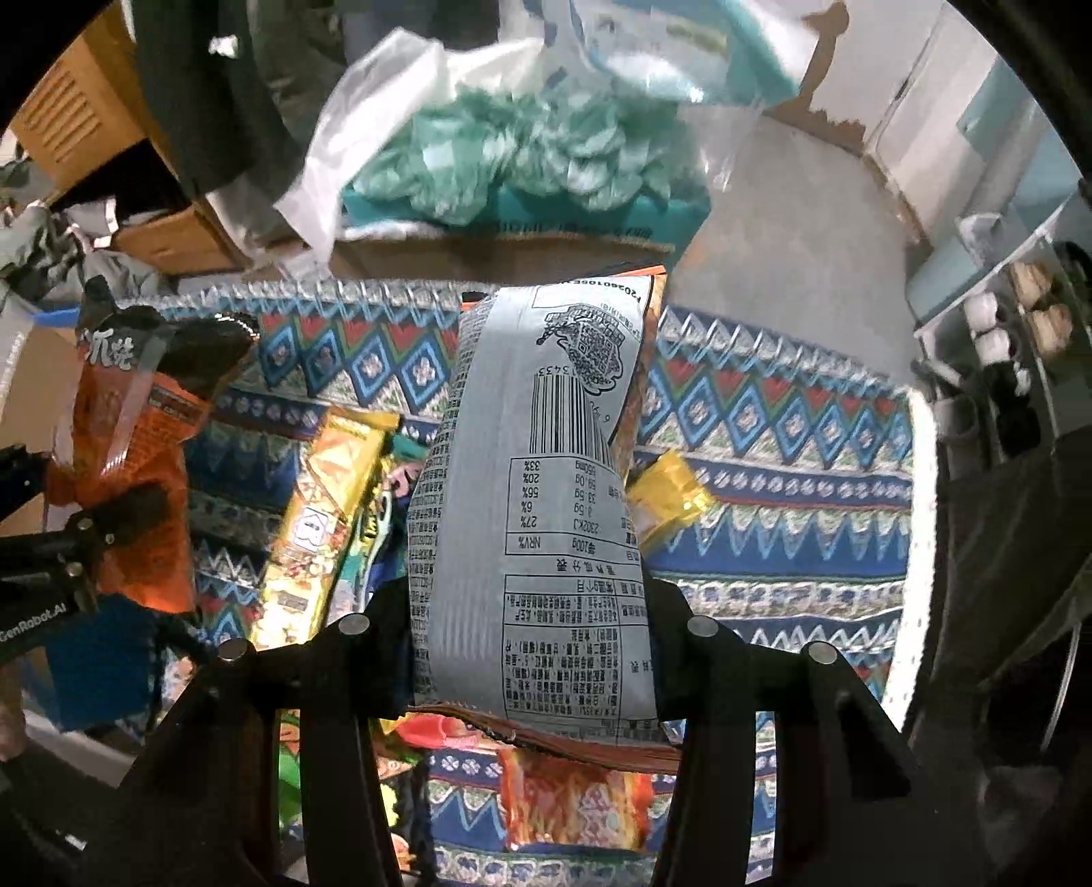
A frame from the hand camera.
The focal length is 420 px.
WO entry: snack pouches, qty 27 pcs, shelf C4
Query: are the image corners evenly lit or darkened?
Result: darkened, black at the corners
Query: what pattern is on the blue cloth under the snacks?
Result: diamonds and zigzags in bands
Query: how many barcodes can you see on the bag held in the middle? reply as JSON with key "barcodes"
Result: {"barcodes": 1}
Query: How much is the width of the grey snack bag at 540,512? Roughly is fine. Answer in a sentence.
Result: It's about 5 centimeters across.
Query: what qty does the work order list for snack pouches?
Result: 27 pcs
